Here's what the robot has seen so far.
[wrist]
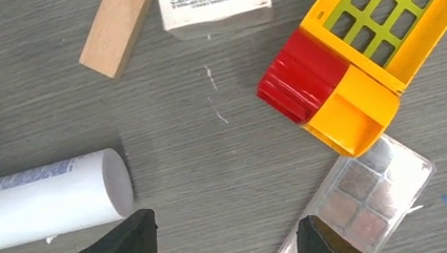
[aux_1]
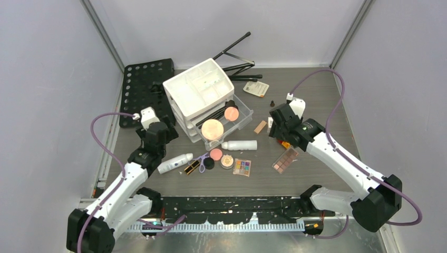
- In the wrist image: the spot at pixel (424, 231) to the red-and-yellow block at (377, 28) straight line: 129 mm
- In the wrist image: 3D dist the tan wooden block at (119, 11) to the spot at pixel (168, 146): 86 mm
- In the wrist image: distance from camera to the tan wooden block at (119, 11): 276 mm
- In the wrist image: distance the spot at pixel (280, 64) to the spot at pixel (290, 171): 86 mm
